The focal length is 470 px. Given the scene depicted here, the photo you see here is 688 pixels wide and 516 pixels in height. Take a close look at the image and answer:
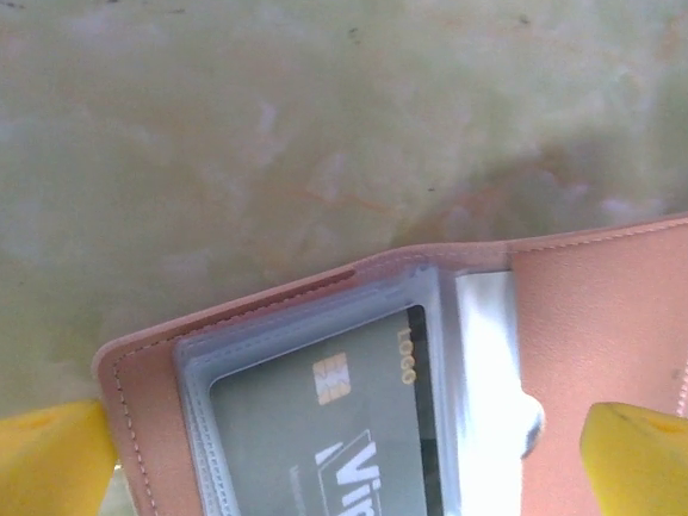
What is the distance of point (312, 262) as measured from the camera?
0.375 feet

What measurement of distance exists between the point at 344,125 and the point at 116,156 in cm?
5.0

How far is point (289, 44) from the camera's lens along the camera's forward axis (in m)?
0.101

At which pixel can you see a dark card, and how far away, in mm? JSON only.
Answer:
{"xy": [320, 440], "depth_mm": 113}

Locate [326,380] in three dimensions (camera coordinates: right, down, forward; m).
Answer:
(-0.004, 0.029, 0.111)

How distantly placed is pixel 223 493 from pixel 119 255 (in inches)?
2.30

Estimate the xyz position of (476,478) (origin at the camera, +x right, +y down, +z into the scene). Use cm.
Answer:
(3.9, 6.5, 13.9)

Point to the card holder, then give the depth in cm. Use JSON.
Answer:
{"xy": [594, 309], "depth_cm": 12.6}

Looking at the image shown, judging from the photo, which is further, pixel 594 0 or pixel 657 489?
pixel 594 0

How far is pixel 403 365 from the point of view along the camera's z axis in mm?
120

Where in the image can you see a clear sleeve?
(218, 362)

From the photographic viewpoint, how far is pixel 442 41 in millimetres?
118

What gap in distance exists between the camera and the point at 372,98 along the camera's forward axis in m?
0.113

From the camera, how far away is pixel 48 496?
0.248ft

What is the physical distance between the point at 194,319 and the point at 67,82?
53mm

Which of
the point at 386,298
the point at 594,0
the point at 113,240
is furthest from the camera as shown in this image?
the point at 594,0

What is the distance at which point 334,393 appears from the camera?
0.113m

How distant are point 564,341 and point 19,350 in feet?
0.423

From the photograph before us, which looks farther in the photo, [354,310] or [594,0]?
[594,0]

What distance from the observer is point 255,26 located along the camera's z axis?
9.8 cm
